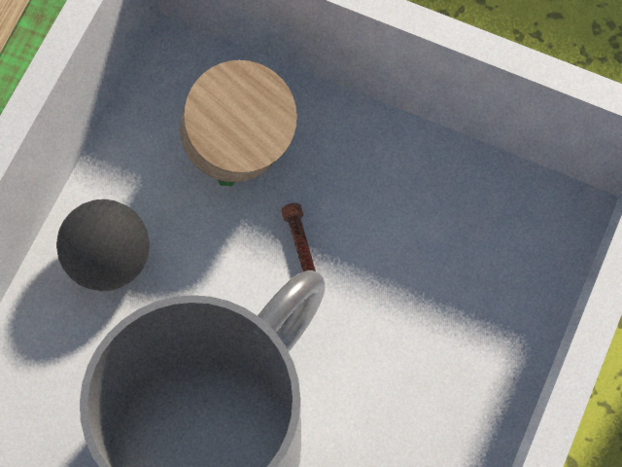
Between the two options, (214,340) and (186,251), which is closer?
(214,340)

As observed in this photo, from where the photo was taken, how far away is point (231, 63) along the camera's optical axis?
601 millimetres

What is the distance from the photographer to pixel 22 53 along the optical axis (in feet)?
2.201

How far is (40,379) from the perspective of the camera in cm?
61.0

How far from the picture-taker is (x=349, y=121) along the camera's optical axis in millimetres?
654

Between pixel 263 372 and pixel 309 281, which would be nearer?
pixel 309 281

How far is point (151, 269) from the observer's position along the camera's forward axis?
2.061 feet

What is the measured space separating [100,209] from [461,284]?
0.530 ft

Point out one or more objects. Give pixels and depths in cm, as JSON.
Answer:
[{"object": "bolt", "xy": [298, 234], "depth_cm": 62.7}, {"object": "ball", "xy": [102, 244], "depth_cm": 59.2}]

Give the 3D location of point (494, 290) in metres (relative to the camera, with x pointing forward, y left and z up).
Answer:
(0.625, -0.081, -0.025)

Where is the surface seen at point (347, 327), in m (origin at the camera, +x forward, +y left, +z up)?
(0.619, -0.016, -0.041)

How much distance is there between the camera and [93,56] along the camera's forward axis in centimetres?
61.2

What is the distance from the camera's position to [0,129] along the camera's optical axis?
1.880 ft

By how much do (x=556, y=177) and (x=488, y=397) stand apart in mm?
109

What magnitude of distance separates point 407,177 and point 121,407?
0.543 ft

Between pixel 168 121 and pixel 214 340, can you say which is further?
pixel 168 121

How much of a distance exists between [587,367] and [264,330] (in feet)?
0.406

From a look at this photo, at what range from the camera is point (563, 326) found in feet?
2.032
